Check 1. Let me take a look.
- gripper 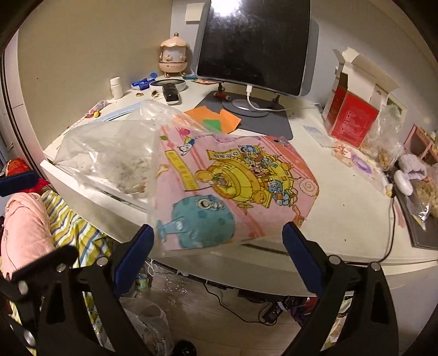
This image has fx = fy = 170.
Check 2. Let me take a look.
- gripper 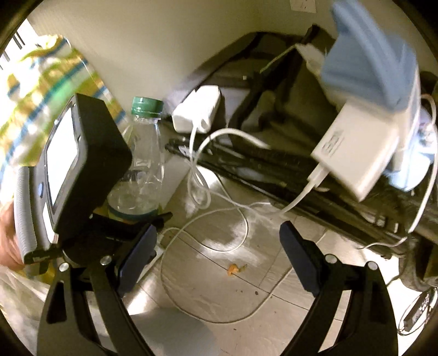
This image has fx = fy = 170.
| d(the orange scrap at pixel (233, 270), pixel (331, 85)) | 32.0 cm |
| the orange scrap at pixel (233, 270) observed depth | 28.9 cm |
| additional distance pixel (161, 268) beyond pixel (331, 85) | 23.1 cm |
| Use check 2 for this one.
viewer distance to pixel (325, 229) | 26.9 cm |
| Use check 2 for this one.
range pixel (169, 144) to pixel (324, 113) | 25.8 cm |
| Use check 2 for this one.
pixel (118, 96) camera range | 20.0 cm |
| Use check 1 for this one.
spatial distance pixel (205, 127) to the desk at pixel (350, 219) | 25.0 cm |
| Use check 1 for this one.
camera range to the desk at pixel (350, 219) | 17.4 cm |
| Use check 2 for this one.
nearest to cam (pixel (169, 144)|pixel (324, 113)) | pixel (324, 113) |
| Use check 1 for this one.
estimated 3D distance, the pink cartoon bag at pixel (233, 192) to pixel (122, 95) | 44.7 cm |
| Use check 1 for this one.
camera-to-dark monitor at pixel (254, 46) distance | 24.1 cm |
